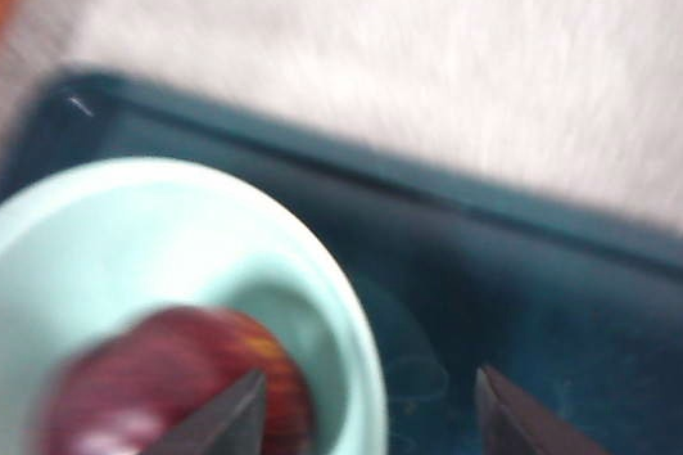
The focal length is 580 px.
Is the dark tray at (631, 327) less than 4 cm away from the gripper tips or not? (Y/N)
N
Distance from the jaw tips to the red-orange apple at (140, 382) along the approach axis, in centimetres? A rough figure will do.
1 cm
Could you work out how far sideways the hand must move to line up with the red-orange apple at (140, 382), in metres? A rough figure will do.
Left by 0.05 m
